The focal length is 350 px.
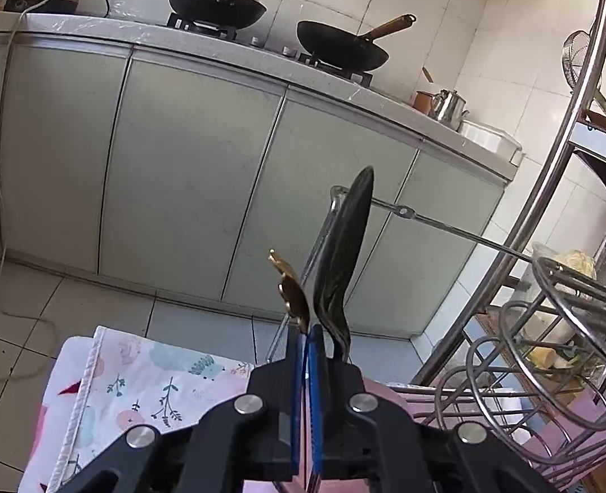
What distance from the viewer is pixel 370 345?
1243 mm

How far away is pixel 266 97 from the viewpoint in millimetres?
780

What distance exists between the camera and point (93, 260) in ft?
2.99

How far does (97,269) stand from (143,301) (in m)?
0.18

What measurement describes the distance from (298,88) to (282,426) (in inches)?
32.42

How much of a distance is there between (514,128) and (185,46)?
107.1cm

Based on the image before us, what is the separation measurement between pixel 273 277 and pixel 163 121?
55.1cm

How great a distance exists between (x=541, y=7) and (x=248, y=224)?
1375 mm

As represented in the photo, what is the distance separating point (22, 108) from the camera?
0.65m

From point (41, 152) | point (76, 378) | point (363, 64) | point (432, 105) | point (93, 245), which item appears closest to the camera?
point (76, 378)

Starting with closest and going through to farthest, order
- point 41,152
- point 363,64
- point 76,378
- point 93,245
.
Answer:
1. point 76,378
2. point 41,152
3. point 93,245
4. point 363,64

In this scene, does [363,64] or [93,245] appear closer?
[93,245]

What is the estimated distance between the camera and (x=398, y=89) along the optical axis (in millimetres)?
1349

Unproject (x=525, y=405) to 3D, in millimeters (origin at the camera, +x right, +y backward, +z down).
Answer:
(337, -405, 239)

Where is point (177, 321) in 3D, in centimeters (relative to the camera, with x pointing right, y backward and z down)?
(-38.8, -100.3, 22.9)

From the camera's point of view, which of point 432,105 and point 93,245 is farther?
point 432,105

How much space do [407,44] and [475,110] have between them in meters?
0.40

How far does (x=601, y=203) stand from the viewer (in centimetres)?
65.8

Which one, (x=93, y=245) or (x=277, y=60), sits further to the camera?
(x=93, y=245)

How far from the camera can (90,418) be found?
0.20 meters

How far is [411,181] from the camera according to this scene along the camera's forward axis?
0.95 m

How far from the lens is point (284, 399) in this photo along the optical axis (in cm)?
8.4

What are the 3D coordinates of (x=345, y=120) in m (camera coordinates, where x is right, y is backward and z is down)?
(0.108, -0.839, -0.321)
